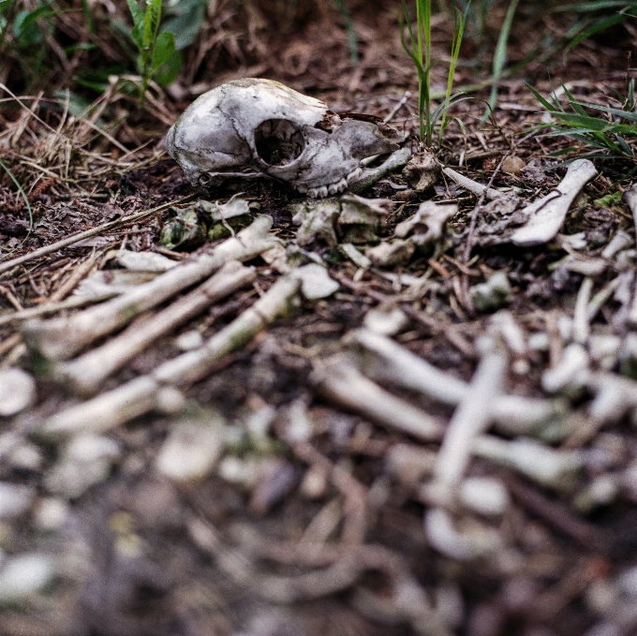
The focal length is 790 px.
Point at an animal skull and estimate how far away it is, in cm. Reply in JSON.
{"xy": [273, 139], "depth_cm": 43.9}
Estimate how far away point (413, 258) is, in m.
0.399
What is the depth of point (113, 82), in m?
0.535
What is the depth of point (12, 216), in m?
0.462
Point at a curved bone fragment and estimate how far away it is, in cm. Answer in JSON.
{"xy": [172, 370], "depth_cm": 33.9}
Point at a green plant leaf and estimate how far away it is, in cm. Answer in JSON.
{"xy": [162, 50], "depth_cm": 49.0}
